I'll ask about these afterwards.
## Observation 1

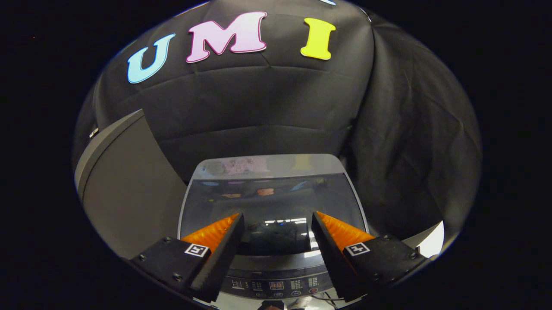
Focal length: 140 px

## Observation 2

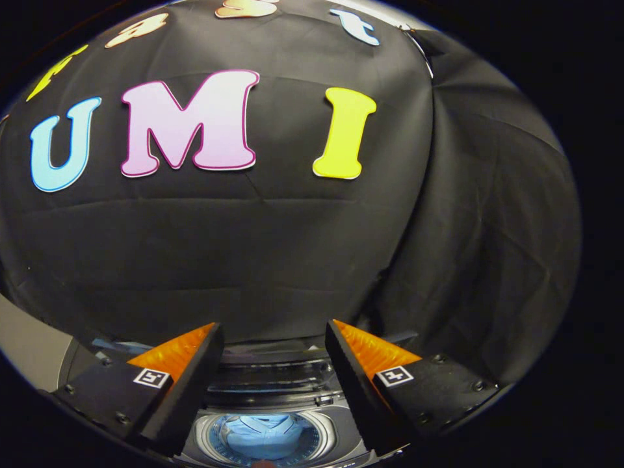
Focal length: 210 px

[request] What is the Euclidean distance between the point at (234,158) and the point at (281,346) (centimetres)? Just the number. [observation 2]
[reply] 93.5
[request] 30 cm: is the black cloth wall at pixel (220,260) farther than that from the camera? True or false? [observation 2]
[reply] true
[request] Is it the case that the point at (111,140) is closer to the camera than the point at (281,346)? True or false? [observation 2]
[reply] true
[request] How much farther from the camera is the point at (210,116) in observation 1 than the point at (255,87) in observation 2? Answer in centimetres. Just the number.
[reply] 20.2
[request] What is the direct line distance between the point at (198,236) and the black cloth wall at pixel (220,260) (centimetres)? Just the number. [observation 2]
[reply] 10.4
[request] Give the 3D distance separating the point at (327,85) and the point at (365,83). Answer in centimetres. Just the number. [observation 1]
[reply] 24.6
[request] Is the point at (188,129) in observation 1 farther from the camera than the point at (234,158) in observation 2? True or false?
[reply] true
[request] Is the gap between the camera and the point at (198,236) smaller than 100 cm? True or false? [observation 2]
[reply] true
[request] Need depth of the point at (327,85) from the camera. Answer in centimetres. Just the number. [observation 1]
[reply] 55.9
